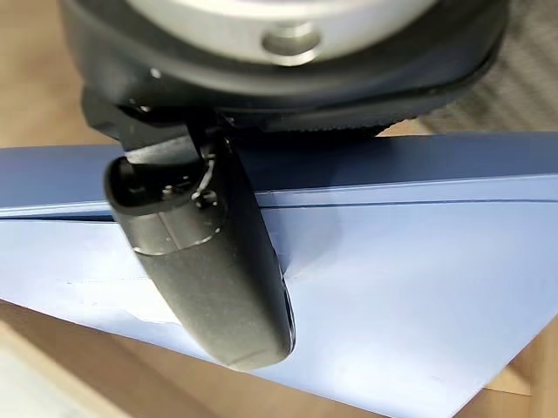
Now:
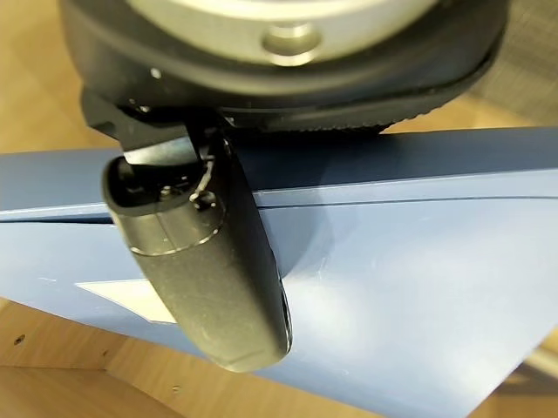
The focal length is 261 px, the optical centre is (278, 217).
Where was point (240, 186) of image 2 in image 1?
on the gripper
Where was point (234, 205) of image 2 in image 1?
on the gripper
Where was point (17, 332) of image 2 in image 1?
hidden
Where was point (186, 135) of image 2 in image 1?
on the gripper
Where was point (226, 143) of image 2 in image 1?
on the gripper
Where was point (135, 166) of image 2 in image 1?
on the gripper
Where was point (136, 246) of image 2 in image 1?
on the gripper
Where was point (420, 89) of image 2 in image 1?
on the gripper
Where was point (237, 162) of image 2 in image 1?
on the gripper
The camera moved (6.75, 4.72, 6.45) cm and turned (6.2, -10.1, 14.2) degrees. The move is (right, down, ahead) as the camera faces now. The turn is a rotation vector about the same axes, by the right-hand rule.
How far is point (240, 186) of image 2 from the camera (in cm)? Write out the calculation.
Match in image 1: it moves with the camera, so can't triangulate
Estimated depth ≈ 6.5 cm
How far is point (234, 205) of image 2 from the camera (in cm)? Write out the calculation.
Match in image 1: it moves with the camera, so can't triangulate
Estimated depth ≈ 6.0 cm
